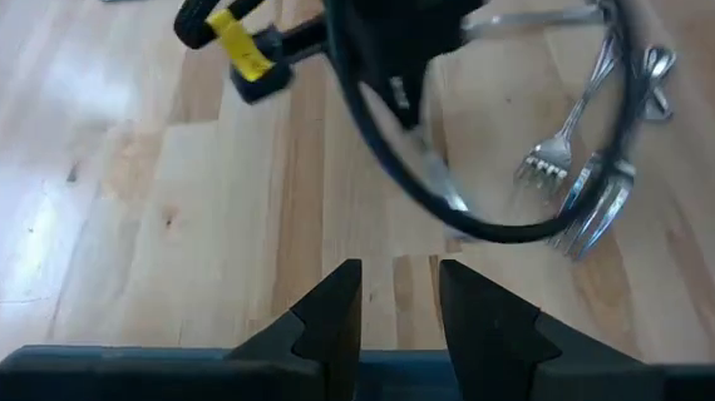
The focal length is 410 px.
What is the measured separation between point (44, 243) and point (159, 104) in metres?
0.136

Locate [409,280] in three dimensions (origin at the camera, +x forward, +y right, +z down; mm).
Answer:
(242, 31, 48)

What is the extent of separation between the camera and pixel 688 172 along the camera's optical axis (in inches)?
9.81

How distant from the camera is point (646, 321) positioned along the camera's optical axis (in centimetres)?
21.2

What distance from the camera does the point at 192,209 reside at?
11.32 inches

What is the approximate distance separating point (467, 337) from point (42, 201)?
34.9 centimetres

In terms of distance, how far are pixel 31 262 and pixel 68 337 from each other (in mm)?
71

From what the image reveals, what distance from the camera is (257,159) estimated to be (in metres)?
0.301

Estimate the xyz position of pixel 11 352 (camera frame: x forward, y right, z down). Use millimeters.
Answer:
(254, -216, 95)

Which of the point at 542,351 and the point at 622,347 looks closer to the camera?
the point at 542,351

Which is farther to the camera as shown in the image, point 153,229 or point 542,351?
point 153,229

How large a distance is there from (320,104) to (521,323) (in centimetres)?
27.3

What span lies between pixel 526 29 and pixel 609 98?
0.089 meters

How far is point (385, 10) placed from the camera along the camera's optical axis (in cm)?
16.5

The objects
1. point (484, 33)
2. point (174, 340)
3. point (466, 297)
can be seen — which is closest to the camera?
point (466, 297)

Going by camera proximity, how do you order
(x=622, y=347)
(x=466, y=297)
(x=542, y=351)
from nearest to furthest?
1. (x=542, y=351)
2. (x=466, y=297)
3. (x=622, y=347)

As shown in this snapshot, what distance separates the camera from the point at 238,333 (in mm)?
240

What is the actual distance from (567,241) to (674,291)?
6.0cm

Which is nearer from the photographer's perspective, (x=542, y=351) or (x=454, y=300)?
(x=542, y=351)

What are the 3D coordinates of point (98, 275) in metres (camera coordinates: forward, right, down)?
(0.273, -0.174, 0.050)

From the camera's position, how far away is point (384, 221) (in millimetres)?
263

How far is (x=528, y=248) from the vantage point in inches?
9.49

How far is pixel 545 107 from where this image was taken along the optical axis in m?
0.288
